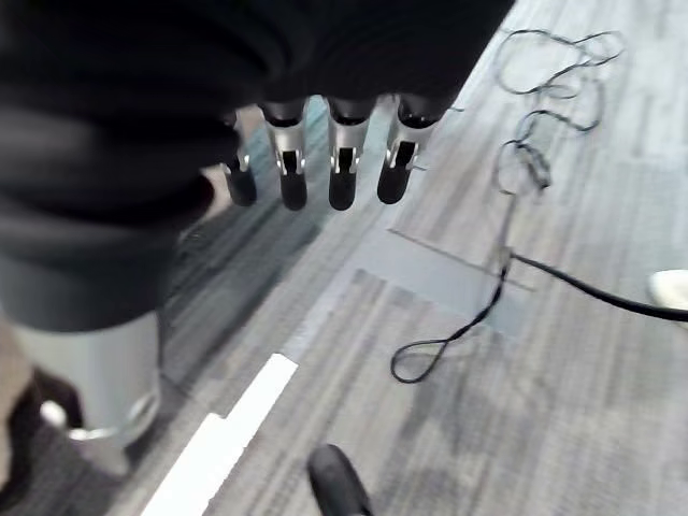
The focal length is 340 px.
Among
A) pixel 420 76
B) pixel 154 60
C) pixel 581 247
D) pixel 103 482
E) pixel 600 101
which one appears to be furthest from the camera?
pixel 600 101

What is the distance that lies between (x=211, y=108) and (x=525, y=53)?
1.116m

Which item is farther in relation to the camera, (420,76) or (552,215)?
(552,215)

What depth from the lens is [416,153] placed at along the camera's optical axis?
13.6 centimetres

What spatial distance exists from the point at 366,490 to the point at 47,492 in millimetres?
411

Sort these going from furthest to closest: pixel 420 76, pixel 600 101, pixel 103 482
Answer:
1. pixel 600 101
2. pixel 103 482
3. pixel 420 76

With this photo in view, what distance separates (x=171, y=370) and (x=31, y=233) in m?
0.504

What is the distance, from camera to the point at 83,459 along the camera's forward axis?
0.449 m

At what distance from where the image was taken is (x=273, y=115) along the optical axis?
0.142m

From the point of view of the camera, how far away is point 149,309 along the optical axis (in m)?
0.084

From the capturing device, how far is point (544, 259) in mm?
577

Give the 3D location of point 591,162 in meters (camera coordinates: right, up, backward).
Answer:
(0.519, 0.233, -0.686)

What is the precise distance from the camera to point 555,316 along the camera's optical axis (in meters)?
0.528

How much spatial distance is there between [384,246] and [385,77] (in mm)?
531

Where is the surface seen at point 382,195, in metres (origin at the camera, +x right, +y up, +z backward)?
(0.022, 0.040, -0.165)

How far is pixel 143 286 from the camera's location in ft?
0.258

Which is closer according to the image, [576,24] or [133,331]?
[133,331]

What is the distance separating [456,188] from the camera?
663mm

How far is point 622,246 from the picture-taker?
1.920 feet

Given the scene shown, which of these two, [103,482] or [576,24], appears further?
[576,24]

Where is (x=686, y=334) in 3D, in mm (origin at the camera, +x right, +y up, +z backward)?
(533, -88, -509)

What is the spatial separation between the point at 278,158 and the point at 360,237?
45.1 centimetres

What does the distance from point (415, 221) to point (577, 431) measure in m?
0.396
